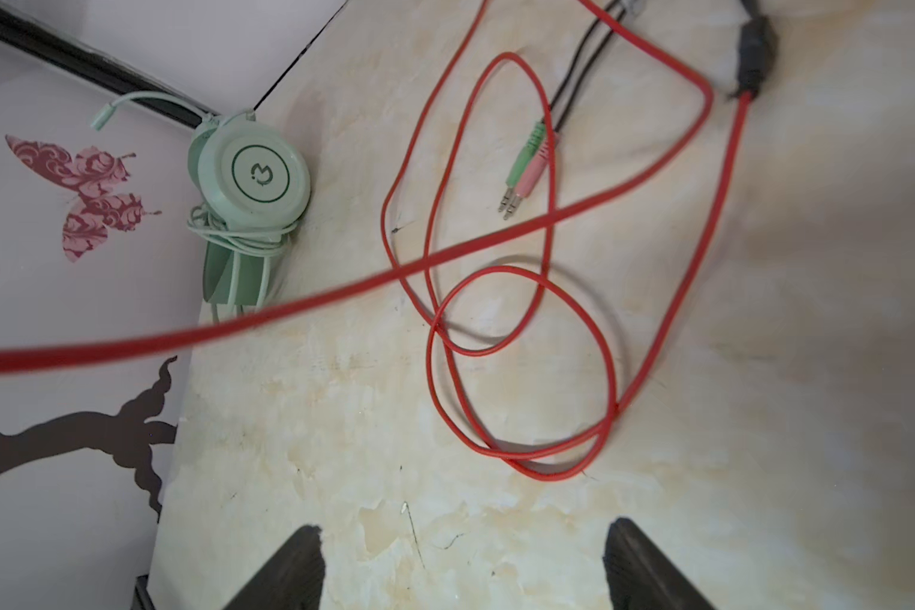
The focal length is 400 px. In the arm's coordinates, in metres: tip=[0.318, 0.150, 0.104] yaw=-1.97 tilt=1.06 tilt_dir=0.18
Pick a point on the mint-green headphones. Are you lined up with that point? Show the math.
Mint-green headphones: at (245, 167)
Going straight down, the gripper lands at: (623, 512)
Gap right in the picture ≈ -0.289 m
Gap up in the picture ≈ 0.269 m
Picture right, in the arm's axes = (cos(yaw), sin(yaw)) = (cos(-1.97), sin(-1.97)) = (-0.389, -0.921)
Picture up, in the arm's axes = (-sin(yaw), cos(yaw)) = (0.921, -0.389)
Move = gap right × picture right + gap up × picture up = -0.289 × (-0.389, -0.921) + 0.269 × (0.921, -0.389) = (0.360, 0.162) m
Target = tip + move = (0.318, 0.150) + (0.360, 0.162) = (0.678, 0.312) m
Distance to move = √(0.360² + 0.162²) = 0.395 m
Lined up (within 0.02 m)? 0.395 ≥ 0.02, so no
